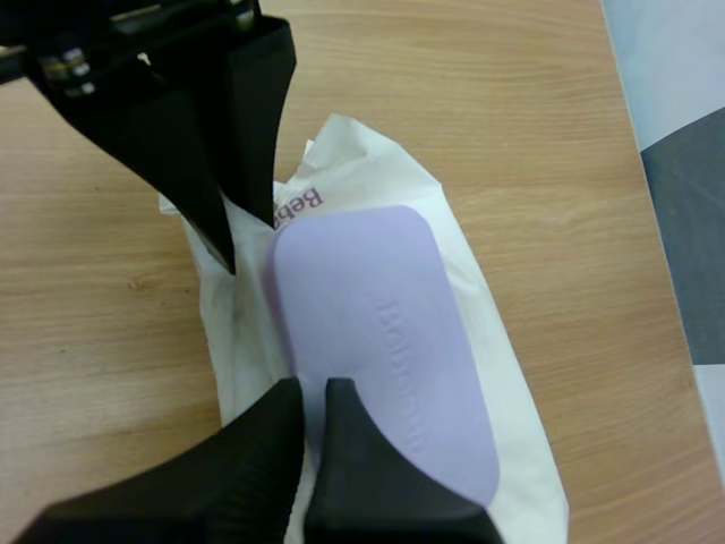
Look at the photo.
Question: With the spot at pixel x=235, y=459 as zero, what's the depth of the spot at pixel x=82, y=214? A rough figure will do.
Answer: 12 cm

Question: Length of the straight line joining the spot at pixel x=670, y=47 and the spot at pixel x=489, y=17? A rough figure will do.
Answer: 13 cm

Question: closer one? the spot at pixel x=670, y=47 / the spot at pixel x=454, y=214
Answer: the spot at pixel x=454, y=214

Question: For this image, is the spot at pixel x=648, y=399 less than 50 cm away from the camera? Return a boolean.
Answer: true

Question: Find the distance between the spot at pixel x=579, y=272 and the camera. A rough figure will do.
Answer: 27 cm

